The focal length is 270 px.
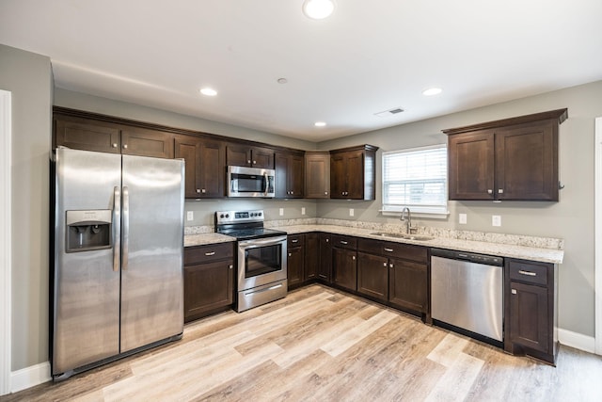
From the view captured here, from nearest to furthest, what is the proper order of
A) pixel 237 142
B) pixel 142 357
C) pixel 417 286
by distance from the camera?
pixel 142 357
pixel 417 286
pixel 237 142

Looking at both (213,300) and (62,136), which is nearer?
(62,136)

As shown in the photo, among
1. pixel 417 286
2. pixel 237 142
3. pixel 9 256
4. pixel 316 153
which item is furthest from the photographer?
pixel 316 153

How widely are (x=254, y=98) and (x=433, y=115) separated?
2413 mm

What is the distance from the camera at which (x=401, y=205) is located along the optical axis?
4.15 meters

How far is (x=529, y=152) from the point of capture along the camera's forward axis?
107 inches

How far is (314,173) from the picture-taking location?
484cm

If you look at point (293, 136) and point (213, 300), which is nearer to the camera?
point (213, 300)

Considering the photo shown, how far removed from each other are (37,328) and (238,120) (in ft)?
10.3

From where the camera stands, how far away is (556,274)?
2477mm

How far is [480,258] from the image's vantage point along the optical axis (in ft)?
8.93

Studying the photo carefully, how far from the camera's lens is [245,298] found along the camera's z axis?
346cm

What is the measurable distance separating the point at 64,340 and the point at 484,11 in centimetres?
382

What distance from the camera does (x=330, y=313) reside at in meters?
3.40

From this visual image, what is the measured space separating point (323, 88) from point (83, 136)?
8.27ft

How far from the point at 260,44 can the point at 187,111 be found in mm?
1967

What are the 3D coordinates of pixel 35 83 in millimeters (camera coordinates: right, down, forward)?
(-2118, -937, 2131)

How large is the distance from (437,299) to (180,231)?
2.91 meters

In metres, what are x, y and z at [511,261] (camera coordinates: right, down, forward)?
(2.00, 0.57, 2.54)

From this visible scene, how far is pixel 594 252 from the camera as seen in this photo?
8.45 ft

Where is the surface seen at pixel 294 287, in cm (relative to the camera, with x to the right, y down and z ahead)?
(-10, 139, 429)

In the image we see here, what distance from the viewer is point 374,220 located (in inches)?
176

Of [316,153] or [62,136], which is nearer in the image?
[62,136]
